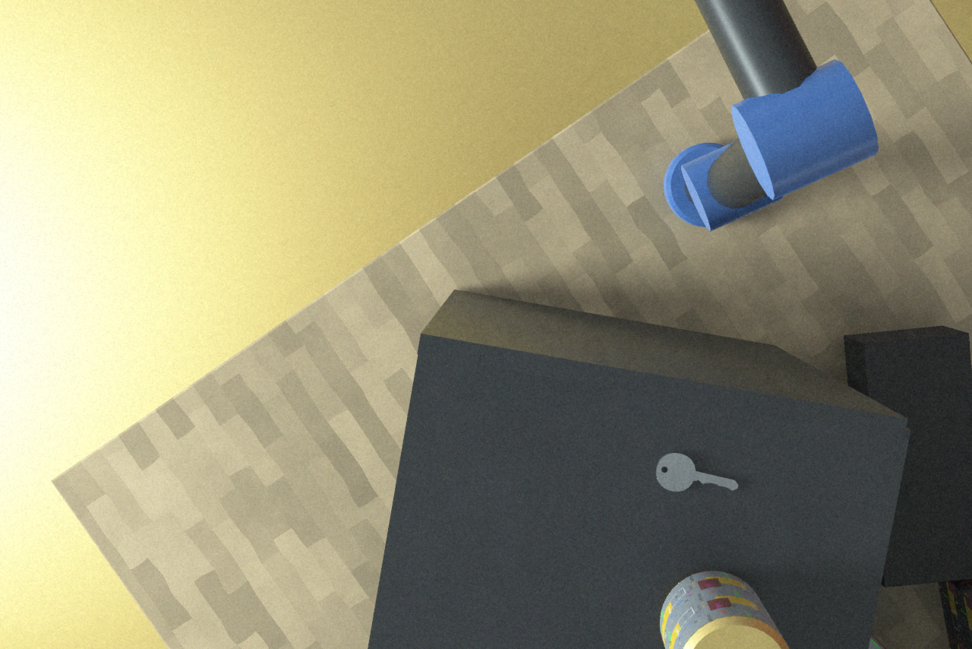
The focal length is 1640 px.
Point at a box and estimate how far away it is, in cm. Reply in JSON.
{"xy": [936, 447], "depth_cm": 147.2}
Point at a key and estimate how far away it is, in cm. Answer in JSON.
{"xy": [686, 473], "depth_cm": 102.9}
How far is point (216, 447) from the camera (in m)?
1.579
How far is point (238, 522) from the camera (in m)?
1.584
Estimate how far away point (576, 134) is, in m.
1.550
